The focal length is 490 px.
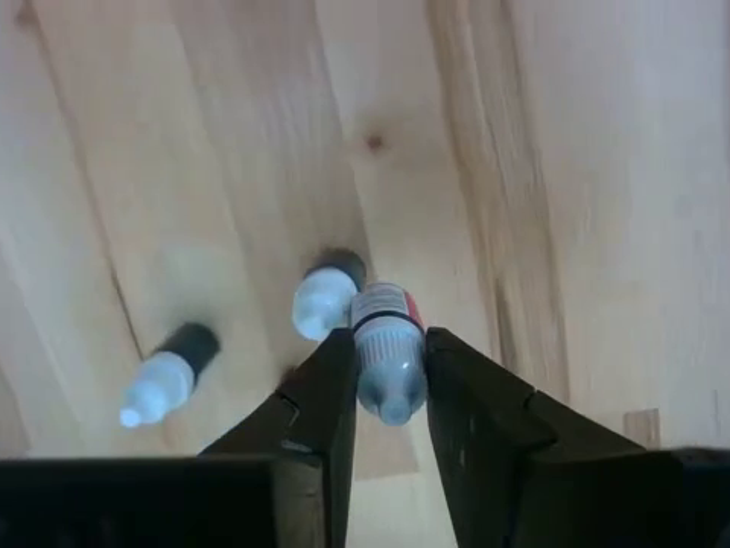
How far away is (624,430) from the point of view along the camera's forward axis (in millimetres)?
178

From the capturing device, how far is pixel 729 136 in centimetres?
14.9

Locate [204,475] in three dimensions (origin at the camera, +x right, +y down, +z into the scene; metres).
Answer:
(-0.011, 0.014, 0.035)

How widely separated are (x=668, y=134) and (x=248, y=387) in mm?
163

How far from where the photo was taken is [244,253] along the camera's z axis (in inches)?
6.74

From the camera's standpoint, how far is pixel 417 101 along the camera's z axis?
15.3 centimetres

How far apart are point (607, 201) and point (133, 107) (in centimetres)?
15.6

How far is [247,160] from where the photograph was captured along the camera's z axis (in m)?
0.162

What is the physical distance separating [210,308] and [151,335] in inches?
1.06

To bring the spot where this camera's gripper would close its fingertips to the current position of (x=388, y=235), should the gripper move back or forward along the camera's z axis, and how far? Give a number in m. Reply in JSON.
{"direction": "forward", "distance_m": 0.056}

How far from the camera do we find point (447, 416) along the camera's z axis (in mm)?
91

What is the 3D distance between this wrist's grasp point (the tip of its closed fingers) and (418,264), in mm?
63

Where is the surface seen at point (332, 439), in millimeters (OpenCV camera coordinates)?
(-4, 21, 62)

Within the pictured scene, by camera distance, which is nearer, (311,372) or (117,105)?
(311,372)

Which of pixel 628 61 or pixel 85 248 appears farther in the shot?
pixel 85 248

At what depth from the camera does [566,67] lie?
0.147 meters

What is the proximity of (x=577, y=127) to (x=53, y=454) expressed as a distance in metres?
0.235

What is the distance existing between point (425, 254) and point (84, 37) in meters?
0.131

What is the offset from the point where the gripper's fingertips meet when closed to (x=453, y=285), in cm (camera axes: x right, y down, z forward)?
(2.2, -1.4, 5.9)

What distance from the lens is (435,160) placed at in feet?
0.517

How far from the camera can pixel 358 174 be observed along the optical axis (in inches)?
6.32

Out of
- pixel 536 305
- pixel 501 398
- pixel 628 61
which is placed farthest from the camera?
pixel 536 305

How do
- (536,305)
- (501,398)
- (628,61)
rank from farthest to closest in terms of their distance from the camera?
(536,305)
(628,61)
(501,398)

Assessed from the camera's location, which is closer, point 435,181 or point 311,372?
point 311,372

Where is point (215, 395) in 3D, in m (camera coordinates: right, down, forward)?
(-0.057, 0.046, 0.188)

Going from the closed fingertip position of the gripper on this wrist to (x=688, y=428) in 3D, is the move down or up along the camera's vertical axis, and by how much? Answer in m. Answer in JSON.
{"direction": "down", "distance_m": 0.036}

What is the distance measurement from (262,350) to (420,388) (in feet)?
0.318
